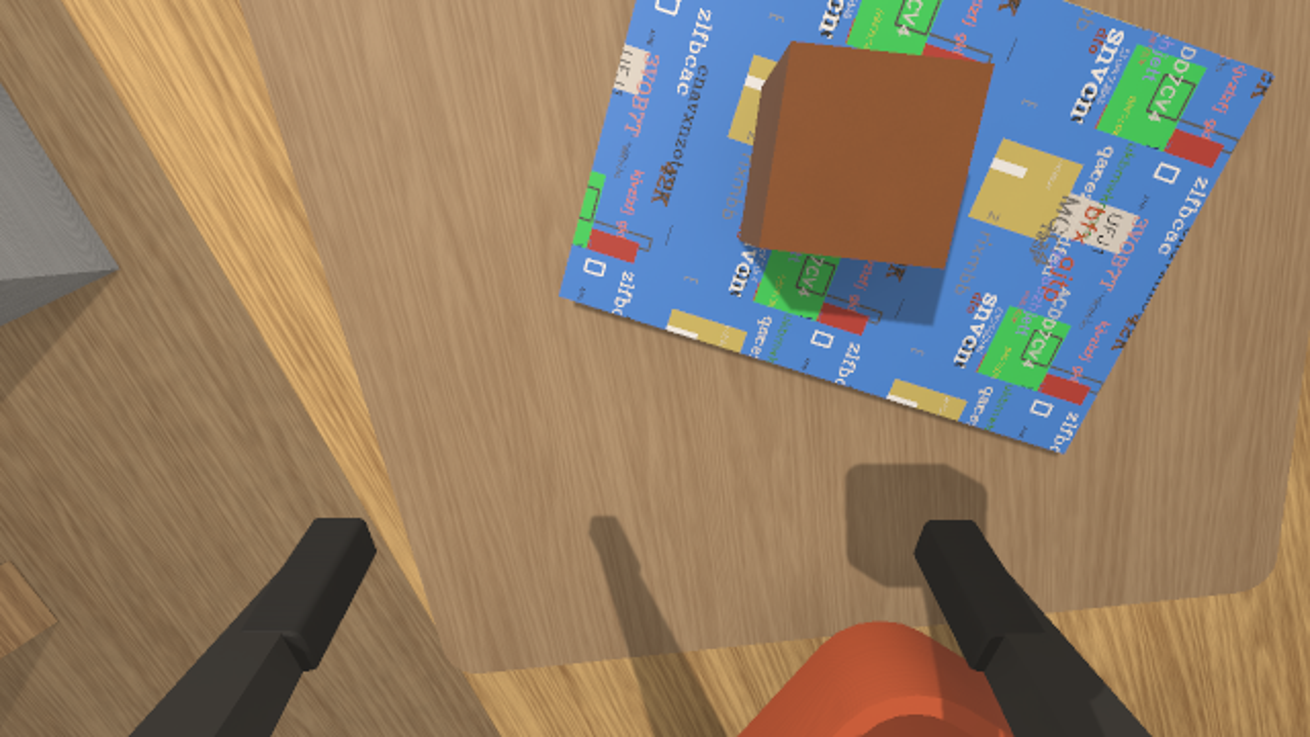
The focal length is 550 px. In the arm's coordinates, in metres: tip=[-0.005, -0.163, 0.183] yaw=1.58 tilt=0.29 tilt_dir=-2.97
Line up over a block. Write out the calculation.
Block: at (862, 154)
Going straight down, the gripper lands at: (661, 383)
Gap right in the picture ~ 0.047 m
Gap up in the picture ~ 0.074 m
Picture right, in the arm's axes = (cos(yaw), sin(yaw)) = (cos(1.58), sin(1.58)) = (-0.009, 1.000)
Picture up, in the arm's axes = (-sin(yaw), cos(yaw)) = (-1.000, -0.009)
Move = gap right * picture right + gap up * picture up = 0.047 * (-0.009, 1.000) + 0.074 * (-1.000, -0.009) = (-0.074, 0.046) m
New position = tip + move = (-0.005, -0.163) + (-0.074, 0.046) = (-0.079, -0.117) m
Length of the move = sqrt((-0.074)**2 + 0.046**2) = 0.087 m
Lined up already (within 0.02 m)? 0.087 >= 0.02, so no
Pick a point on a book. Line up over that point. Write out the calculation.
Book: at (1030, 230)
Going straight down, the gripper lands at: (661, 383)
Gap right in the picture ~ 0.115 m
Gap up in the picture ~ 0.057 m
Picture right, in the arm's axes = (cos(yaw), sin(yaw)) = (cos(1.58), sin(1.58)) = (-0.009, 1.000)
Picture up, in the arm's axes = (-sin(yaw), cos(yaw)) = (-1.000, -0.009)
Move = gap right * picture right + gap up * picture up = 0.115 * (-0.009, 1.000) + 0.057 * (-1.000, -0.009) = (-0.058, 0.114) m
New position = tip + move = (-0.005, -0.163) + (-0.058, 0.114) = (-0.063, -0.049) m
Length of the move = sqrt((-0.058)**2 + 0.114**2) = 0.128 m
Lined up already (within 0.02 m)? 0.128 >= 0.02, so no
